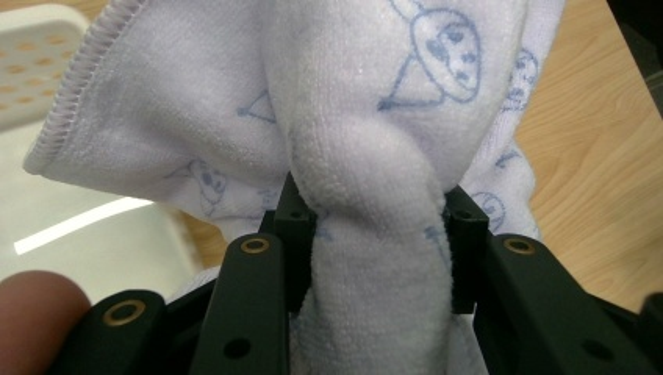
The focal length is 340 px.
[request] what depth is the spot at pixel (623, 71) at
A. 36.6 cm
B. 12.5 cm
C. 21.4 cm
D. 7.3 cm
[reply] A.
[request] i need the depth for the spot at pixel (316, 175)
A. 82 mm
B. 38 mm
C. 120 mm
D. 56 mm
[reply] A.
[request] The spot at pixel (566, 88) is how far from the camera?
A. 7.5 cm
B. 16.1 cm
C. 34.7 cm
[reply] C.
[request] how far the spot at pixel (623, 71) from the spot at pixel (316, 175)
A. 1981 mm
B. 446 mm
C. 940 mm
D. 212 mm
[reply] B.
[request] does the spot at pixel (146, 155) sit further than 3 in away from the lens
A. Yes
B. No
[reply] A.
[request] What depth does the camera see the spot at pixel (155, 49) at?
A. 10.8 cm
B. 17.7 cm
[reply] A.
